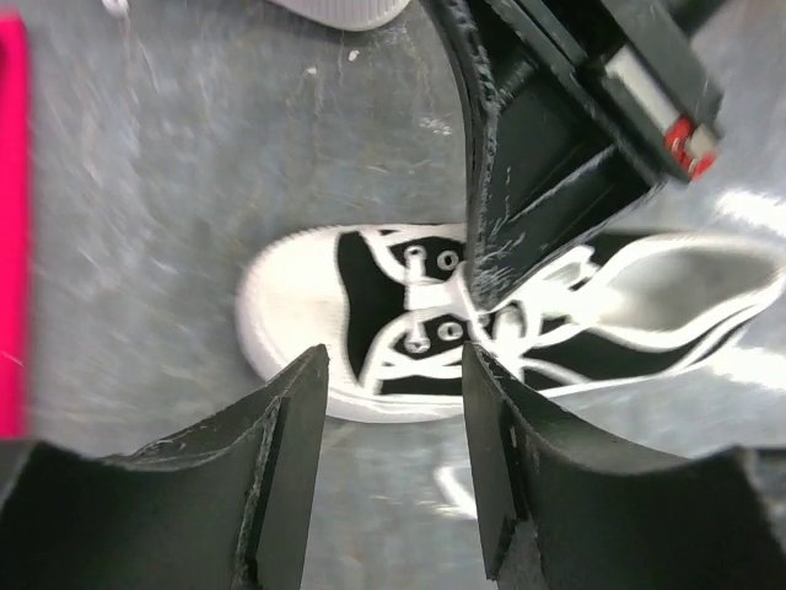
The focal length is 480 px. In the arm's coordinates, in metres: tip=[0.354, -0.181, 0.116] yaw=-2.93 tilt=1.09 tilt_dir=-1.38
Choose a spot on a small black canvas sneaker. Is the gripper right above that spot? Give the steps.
Small black canvas sneaker: at (366, 289)
Spot straight below the gripper: (390, 369)
Gap right in the picture ~ -0.011 m
Gap up in the picture ~ 0.036 m
Picture right, in the arm's axes = (cos(yaw), sin(yaw)) = (cos(-2.93), sin(-2.93)) = (-0.978, -0.210)
Picture up, in the arm's axes = (-sin(yaw), cos(yaw)) = (0.210, -0.978)
Move = gap right * picture right + gap up * picture up = -0.011 * (-0.978, -0.210) + 0.036 * (0.210, -0.978) = (0.018, -0.033) m
Goal = tip + move = (0.354, -0.181) + (0.018, -0.033) = (0.372, -0.214) m
Length of the move = sqrt(0.018**2 + (-0.033)**2) = 0.038 m
Lined up (within 0.02 m)? 0.038 >= 0.02, so no
